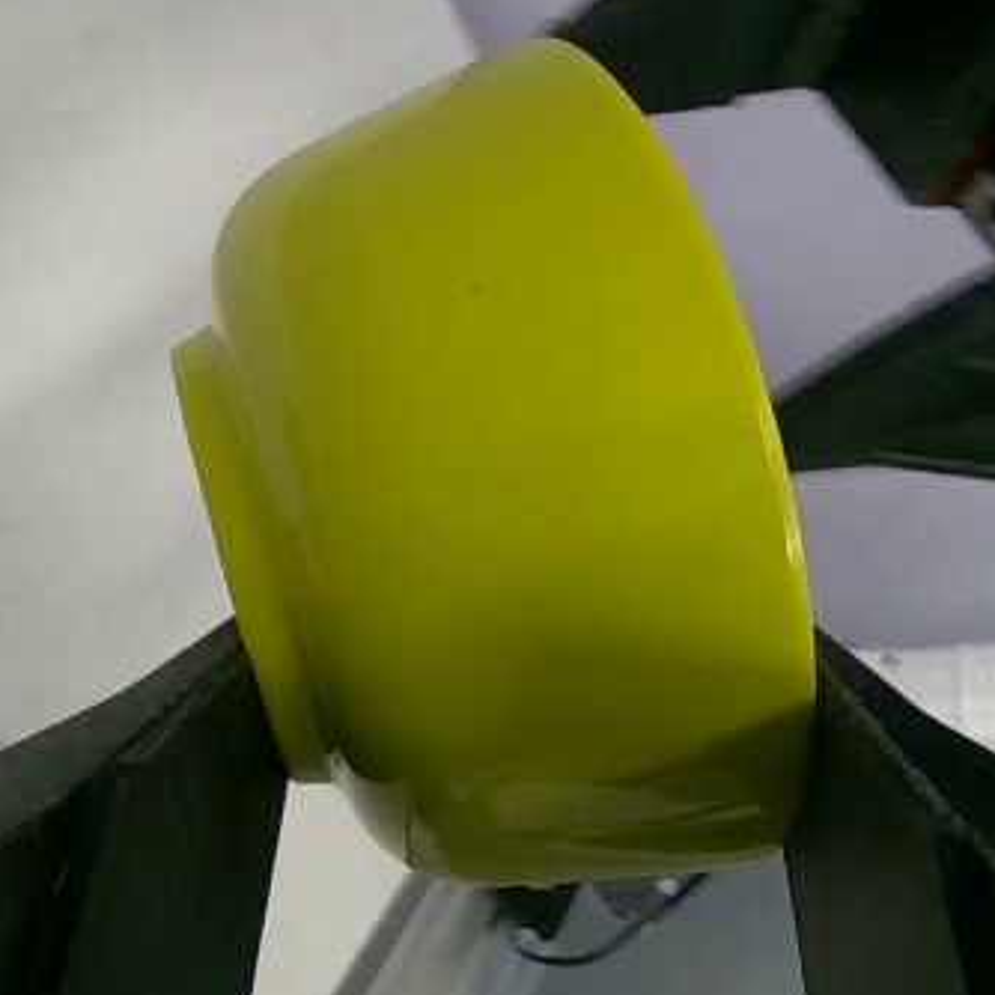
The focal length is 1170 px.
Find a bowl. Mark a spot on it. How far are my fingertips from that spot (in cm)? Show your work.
Where the fingertips would meet: at (542, 638), depth ≈ 14.9 cm
Bowl: at (484, 433), depth ≈ 11.4 cm
Ahead = object depth - fingertip depth = 11.4 - 14.9 = -3.5 cm
Right of the fingertips ≈ -0.4 cm
Down from the fingertips ≈ -2.4 cm
Distance = √(ahead² + right² + down²) = √((-3.5)² + (-0.4)² + (-2.4)²) = 4.3 cm
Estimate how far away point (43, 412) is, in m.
0.43
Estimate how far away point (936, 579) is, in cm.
86.1
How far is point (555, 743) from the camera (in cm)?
11.9
